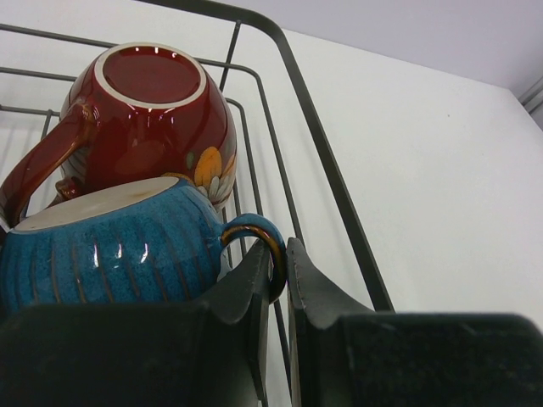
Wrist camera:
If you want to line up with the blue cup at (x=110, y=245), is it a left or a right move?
Left.
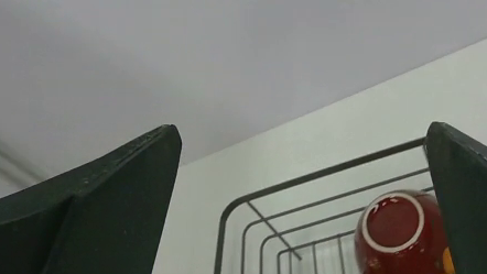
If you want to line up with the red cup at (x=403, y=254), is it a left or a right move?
Right.
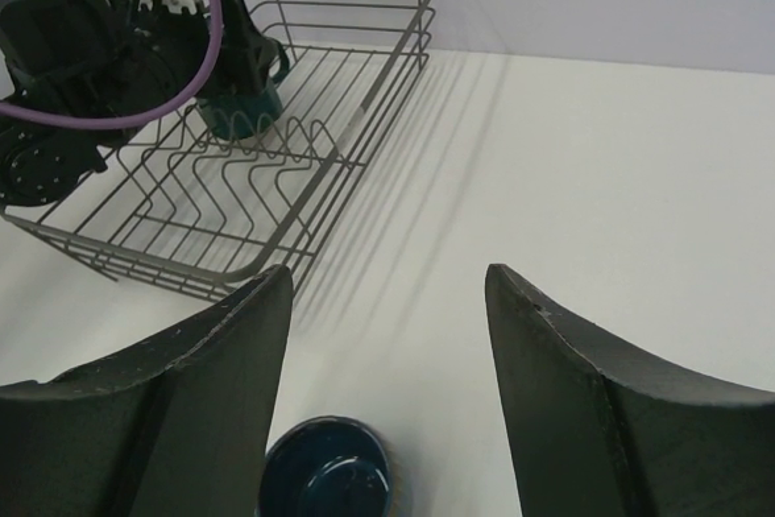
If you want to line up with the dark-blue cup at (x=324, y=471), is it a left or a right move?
Left.
